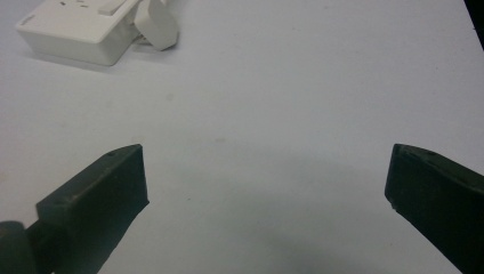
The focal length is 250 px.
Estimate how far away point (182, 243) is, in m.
0.14
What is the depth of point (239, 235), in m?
0.14
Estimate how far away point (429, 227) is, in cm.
7.4
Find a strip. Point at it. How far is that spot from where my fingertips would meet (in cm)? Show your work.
Where the fingertips would meet: at (261, 151), depth ≈ 11.2 cm
Strip: at (80, 29), depth ≈ 20.7 cm
Ahead = object depth − fingertip depth = 20.7 − 11.2 = 9.5 cm
Right of the fingertips ≈ -14.4 cm
Down from the fingertips ≈ -9.7 cm
Total distance = √(ahead² + right² + down²) = √(9.5² + (-14.4)² + (-9.7)²) = 19.8 cm
